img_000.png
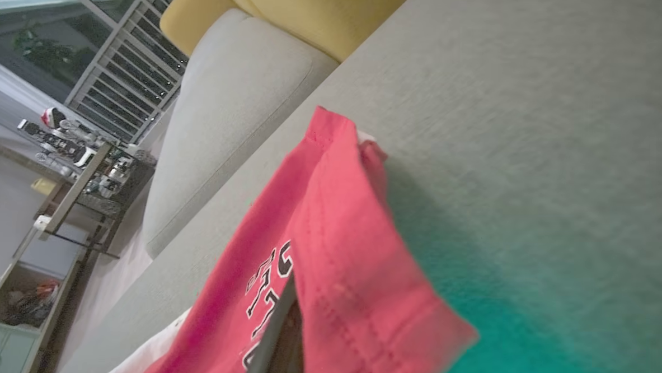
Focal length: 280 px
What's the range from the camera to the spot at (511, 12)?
About 17.4 centimetres
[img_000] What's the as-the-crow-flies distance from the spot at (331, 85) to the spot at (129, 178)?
About 262.2 centimetres
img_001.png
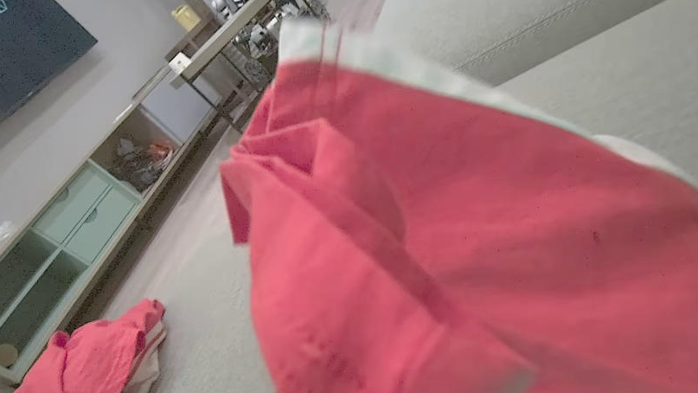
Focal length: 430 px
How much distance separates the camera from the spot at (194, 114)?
About 245.6 centimetres
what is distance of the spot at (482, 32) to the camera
About 46.9 centimetres
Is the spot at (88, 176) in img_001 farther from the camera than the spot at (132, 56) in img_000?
No
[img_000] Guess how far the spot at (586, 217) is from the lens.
About 9.8 centimetres
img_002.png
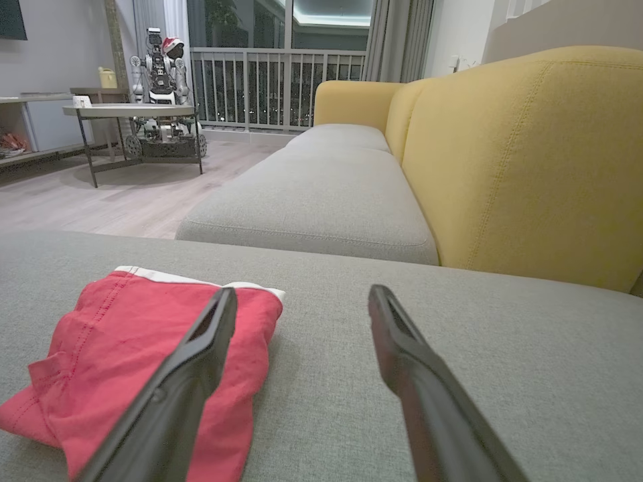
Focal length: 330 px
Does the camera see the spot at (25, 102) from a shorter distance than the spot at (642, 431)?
No
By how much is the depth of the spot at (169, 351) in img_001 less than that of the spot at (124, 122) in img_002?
206.6 centimetres
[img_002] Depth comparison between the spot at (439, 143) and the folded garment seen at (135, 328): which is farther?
The spot at (439, 143)
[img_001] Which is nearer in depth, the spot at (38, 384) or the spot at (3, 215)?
The spot at (38, 384)
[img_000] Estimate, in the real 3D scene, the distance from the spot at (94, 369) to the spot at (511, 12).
About 51.6 centimetres
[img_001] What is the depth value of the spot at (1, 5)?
About 208.8 centimetres
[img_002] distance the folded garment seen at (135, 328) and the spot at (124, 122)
About 279.8 centimetres
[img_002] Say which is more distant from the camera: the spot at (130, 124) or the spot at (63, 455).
The spot at (130, 124)
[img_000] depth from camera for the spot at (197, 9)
About 194.2 centimetres
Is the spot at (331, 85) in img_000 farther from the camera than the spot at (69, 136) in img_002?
No
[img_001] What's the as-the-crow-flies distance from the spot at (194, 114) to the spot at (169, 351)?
About 227.5 centimetres
